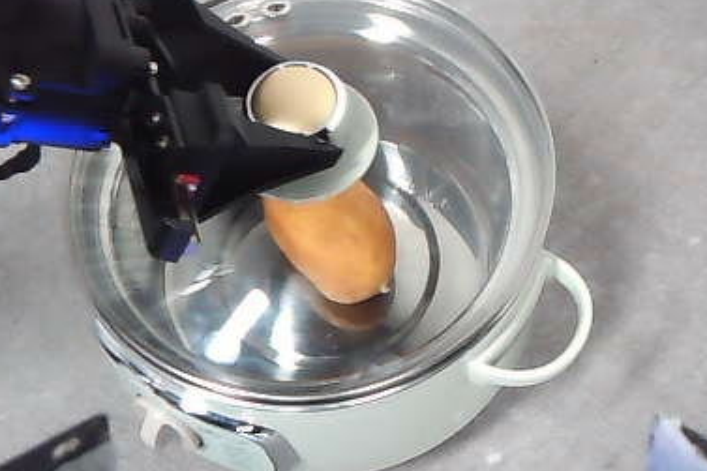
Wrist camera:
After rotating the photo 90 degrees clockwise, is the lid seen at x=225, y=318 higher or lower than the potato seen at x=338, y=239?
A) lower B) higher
B
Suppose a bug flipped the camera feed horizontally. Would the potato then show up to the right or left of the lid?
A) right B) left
B
